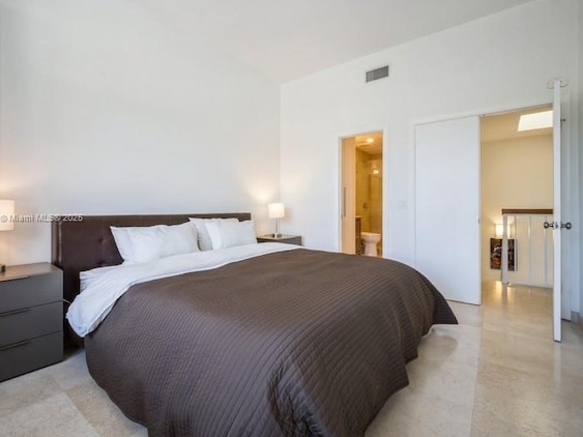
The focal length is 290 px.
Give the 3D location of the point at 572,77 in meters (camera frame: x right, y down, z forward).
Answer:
(2.65, -1.34, 2.86)

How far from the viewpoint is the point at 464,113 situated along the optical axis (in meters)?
3.32

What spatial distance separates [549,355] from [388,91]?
10.4 ft

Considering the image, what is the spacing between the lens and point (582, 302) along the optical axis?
2.74 metres

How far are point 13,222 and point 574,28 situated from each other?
5149mm

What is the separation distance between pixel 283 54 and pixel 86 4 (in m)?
2.19

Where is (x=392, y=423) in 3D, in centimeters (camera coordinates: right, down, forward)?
(50, 101, 146)

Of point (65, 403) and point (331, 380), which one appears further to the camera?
point (65, 403)

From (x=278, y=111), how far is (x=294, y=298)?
397cm

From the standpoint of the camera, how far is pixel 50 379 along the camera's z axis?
1.81 m

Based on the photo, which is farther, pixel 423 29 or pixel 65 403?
pixel 423 29

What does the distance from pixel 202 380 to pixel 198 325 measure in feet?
0.71

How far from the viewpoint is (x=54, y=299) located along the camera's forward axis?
196 cm

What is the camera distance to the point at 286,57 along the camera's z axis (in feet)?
12.9

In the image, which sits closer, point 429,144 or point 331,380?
point 331,380

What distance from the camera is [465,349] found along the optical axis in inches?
88.3

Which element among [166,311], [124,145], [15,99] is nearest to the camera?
[166,311]

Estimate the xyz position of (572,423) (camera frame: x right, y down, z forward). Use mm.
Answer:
(1376, 1005, 1487)

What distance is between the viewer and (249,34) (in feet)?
11.1

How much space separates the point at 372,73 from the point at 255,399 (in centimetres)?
409

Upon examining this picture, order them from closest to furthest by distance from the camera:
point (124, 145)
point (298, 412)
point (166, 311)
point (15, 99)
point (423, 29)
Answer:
point (298, 412), point (166, 311), point (15, 99), point (124, 145), point (423, 29)

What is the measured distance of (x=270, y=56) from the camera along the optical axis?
154 inches

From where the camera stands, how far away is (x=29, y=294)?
6.06ft
